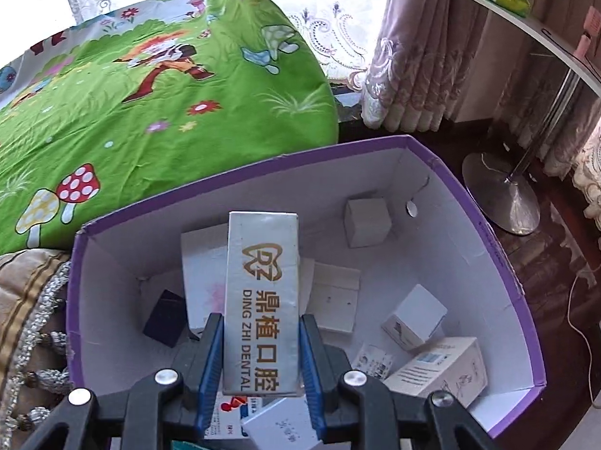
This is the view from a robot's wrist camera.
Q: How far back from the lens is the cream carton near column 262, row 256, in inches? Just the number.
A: 4.9
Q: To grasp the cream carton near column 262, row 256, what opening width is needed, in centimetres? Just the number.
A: 2.9
